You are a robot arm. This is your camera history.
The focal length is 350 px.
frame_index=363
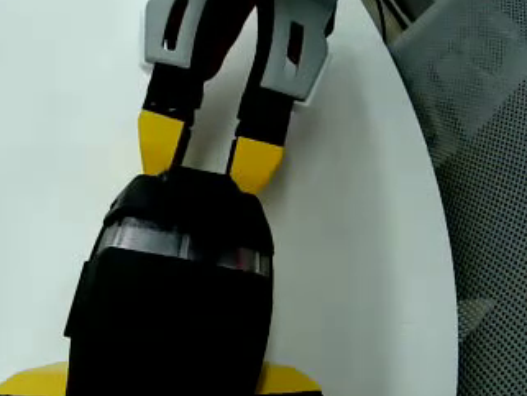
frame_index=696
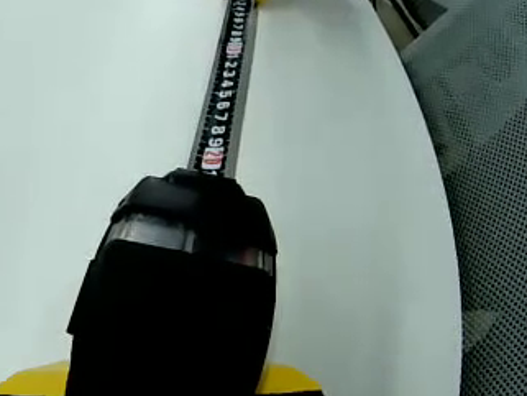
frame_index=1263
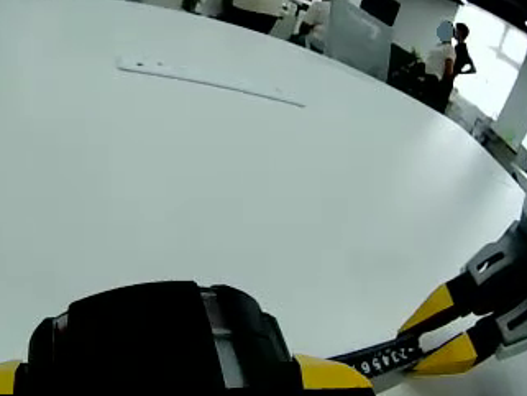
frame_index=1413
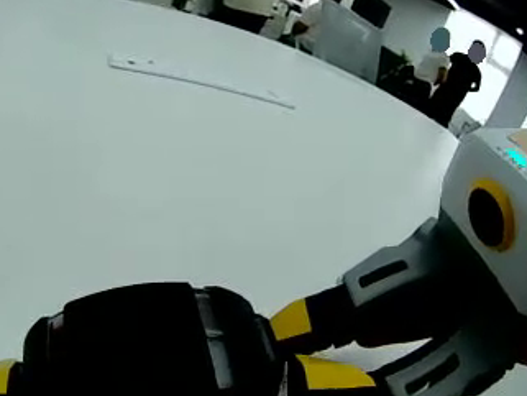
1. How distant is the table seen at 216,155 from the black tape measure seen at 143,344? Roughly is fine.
approx 26 centimeters
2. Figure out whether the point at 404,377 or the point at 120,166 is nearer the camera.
The closer one is the point at 404,377.
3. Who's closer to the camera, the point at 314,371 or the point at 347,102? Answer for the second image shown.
The point at 314,371 is the nearer one.
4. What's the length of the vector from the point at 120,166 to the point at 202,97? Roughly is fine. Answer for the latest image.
roughly 20 centimeters
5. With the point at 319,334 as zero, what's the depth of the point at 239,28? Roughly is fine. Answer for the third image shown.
About 73 centimeters.
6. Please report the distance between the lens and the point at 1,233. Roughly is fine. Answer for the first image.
13 centimeters, roughly.
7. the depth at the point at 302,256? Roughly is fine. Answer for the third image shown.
26 centimeters from the camera.
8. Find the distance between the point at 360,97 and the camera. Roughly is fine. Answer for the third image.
Looks like 80 centimeters.
